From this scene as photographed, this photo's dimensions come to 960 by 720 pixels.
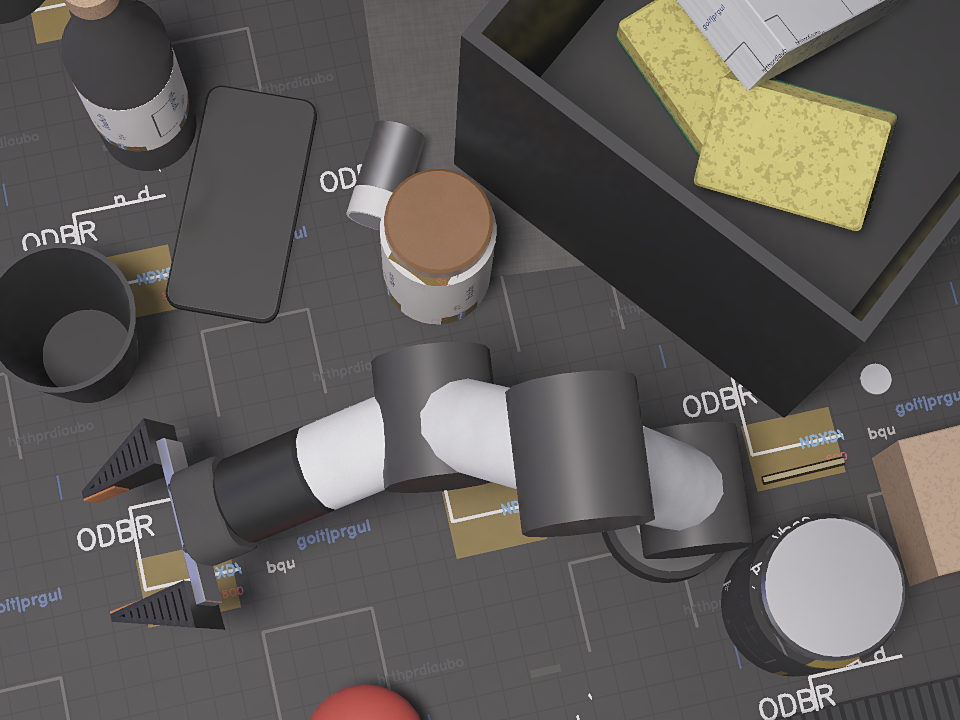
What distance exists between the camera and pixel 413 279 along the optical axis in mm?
1094

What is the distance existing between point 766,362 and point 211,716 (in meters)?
0.39

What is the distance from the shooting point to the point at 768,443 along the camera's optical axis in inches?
46.72

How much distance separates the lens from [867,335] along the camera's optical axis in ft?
3.20

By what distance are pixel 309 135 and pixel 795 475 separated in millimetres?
367

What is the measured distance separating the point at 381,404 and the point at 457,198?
0.17 metres

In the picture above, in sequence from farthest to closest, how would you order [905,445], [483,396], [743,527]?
[905,445]
[743,527]
[483,396]

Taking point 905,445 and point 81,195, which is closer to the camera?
point 905,445

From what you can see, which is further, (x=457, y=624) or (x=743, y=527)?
(x=457, y=624)

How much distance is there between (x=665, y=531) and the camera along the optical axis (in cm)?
103.3

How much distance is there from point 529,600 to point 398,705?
11.3 centimetres

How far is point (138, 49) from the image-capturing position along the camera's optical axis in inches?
41.51

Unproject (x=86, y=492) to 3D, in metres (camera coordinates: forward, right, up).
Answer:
(1.049, -0.214, -0.072)

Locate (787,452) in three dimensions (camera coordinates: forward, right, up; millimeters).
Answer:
(1186, 189, -57)

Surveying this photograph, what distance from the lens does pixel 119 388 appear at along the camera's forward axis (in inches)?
46.04

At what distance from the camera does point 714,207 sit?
1213 millimetres

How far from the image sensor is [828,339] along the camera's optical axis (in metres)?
1.01
